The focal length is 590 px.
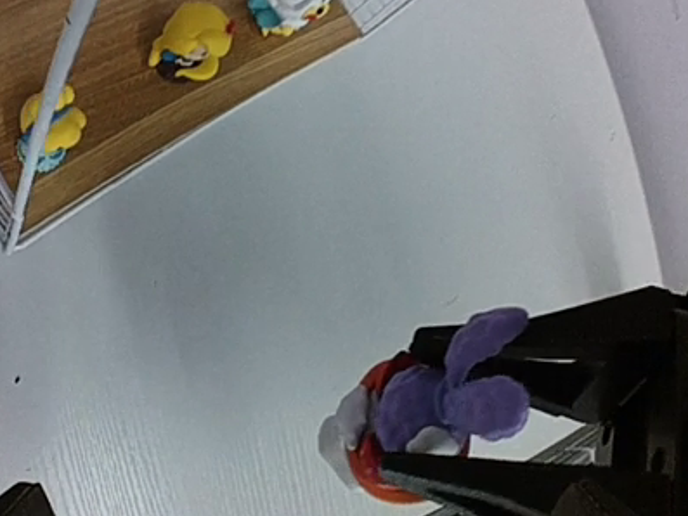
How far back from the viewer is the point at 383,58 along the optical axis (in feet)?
1.469

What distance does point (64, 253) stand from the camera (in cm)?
28.8

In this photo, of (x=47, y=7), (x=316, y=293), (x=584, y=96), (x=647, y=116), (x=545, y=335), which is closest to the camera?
(x=545, y=335)

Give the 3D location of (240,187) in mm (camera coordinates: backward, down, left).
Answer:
(-355, -43, 63)

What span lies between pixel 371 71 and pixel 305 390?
24.2 cm

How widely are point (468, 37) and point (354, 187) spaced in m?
0.221

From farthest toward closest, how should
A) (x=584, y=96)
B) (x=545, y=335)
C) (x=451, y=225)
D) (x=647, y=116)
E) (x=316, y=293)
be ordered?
1. (x=647, y=116)
2. (x=584, y=96)
3. (x=451, y=225)
4. (x=316, y=293)
5. (x=545, y=335)

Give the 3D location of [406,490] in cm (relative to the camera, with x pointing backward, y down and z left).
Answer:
(-16.7, 6.9, -1.9)

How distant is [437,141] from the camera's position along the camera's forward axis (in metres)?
0.464

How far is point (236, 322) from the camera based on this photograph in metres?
0.340

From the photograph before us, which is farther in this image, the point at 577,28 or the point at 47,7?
the point at 577,28

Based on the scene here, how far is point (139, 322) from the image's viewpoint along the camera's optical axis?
0.307 metres

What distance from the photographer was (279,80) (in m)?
0.374

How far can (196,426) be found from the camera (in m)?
0.315

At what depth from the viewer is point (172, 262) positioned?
0.324m

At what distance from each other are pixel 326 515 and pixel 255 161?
22.9 cm

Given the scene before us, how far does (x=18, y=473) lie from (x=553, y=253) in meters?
0.466

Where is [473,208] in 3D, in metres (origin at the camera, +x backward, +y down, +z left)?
(-0.474, -0.040, -0.106)

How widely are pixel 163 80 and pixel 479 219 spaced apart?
275mm

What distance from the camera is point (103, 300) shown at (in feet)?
0.974

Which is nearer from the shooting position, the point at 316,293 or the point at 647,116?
the point at 316,293

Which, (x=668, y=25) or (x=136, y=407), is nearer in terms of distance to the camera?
(x=136, y=407)

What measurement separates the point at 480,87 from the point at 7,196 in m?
0.423
